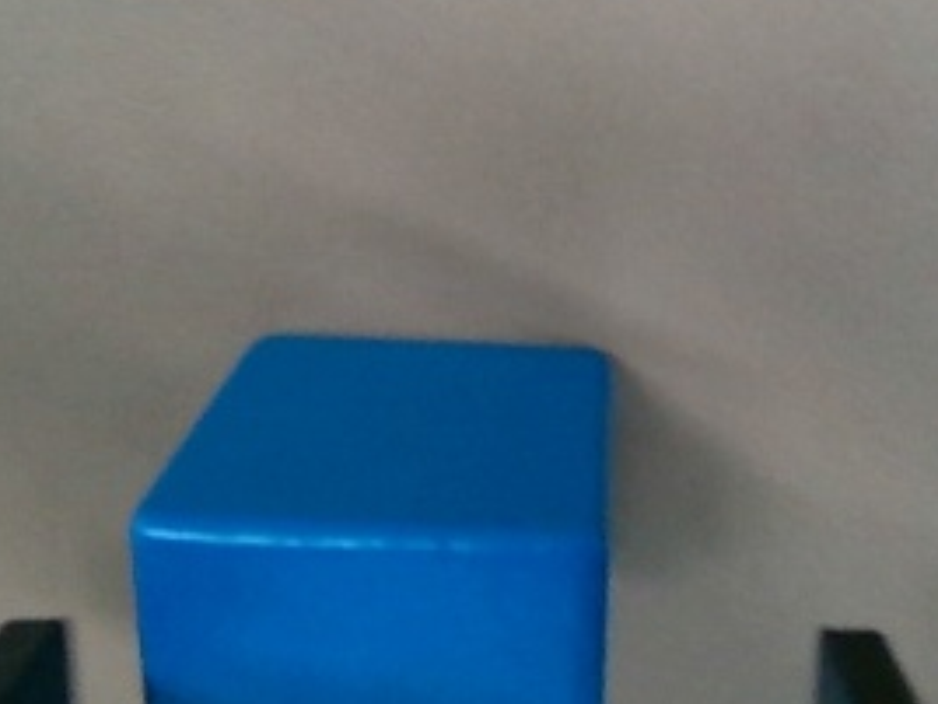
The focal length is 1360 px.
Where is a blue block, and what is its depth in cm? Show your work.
Pixel: (372, 537)
Edges: (138, 624), (603, 639)
Size in the image = sqrt((603 - 138)^2 + (639 - 624)^2) = 465 px
Actual size ≈ 4.8 cm
Depth = focal length * actual size / size in the image = 1360 * 4.8 / 465 = 14.0 cm
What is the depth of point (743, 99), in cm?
17.0
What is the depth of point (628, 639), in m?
0.191
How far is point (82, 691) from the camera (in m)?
0.198
